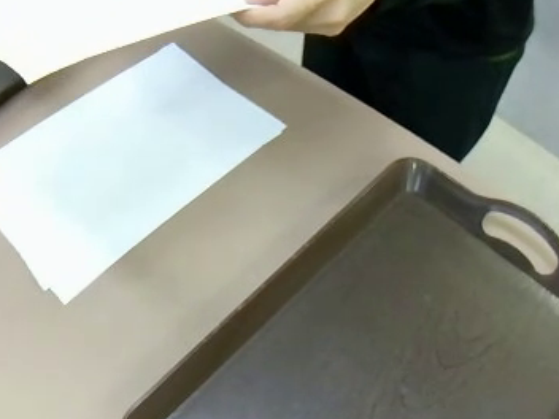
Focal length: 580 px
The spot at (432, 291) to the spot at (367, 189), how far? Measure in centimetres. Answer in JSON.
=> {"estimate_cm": 10.0}
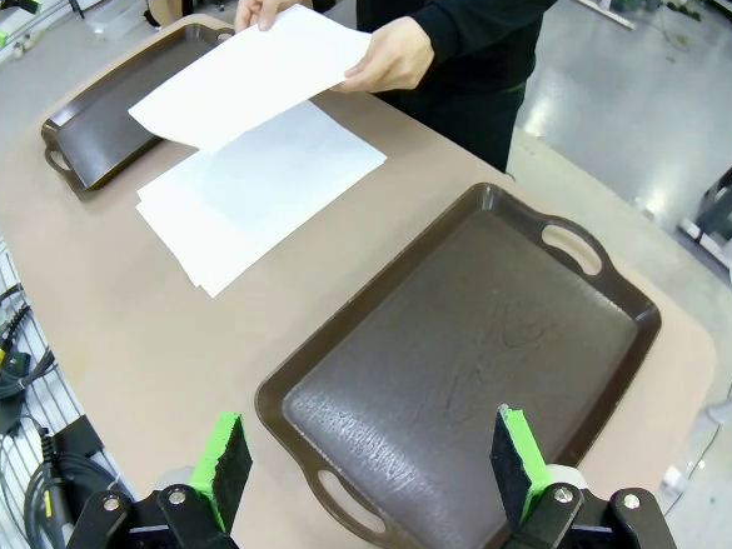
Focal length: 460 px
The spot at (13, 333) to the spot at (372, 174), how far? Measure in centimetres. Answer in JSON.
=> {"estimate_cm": 57.1}
